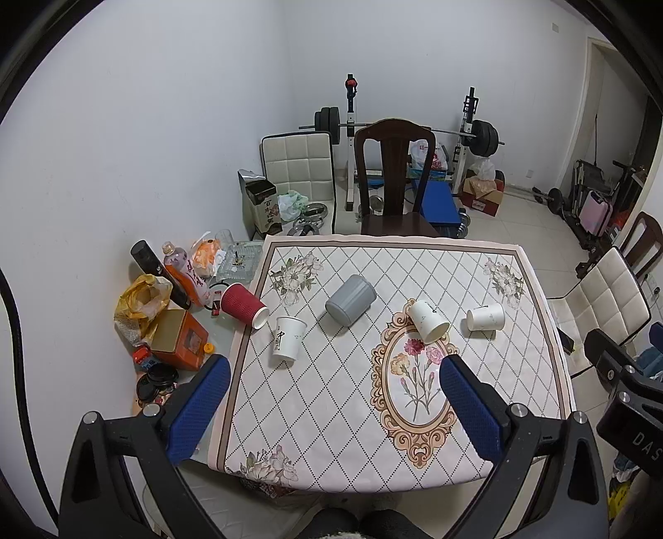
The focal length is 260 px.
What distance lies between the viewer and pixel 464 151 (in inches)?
71.40

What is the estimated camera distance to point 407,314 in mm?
621

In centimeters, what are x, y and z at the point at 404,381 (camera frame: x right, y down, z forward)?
(15.8, 22.3, 51.6)

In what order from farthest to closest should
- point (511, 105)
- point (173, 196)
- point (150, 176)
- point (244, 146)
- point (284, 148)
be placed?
point (511, 105), point (284, 148), point (244, 146), point (173, 196), point (150, 176)

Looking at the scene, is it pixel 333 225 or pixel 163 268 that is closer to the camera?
pixel 163 268

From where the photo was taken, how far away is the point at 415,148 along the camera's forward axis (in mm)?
1877

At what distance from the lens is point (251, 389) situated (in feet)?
1.720

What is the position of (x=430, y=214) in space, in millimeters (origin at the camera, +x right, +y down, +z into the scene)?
(692, -468, 1669)

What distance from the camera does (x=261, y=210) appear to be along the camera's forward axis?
1155 millimetres

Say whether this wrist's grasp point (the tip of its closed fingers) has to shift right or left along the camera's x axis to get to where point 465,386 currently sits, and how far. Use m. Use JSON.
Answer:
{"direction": "right", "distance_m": 0.055}

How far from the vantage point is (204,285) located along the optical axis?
65.2 centimetres

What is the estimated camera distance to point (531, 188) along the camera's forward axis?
2.186 meters

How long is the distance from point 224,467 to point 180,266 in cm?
48.7

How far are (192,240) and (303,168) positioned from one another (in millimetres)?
821

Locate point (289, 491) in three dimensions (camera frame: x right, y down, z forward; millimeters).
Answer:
(-137, 662, 591)

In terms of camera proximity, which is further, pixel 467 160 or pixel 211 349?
pixel 467 160

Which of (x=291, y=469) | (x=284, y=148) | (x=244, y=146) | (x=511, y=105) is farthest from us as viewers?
(x=511, y=105)

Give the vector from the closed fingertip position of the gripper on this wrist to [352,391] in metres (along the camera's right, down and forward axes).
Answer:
(0.042, 0.203, 0.382)

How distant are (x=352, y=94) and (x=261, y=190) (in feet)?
4.034

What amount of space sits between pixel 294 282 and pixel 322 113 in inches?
61.84

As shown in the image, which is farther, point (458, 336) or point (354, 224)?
point (354, 224)

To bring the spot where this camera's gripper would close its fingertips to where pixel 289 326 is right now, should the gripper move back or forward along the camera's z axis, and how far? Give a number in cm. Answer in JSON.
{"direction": "forward", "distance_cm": 42.1}

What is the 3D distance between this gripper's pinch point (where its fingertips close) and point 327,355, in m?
0.460

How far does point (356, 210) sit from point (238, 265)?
1502mm

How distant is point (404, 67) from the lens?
1.473 m

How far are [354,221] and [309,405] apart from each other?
1.647m

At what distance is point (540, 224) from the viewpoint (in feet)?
6.362
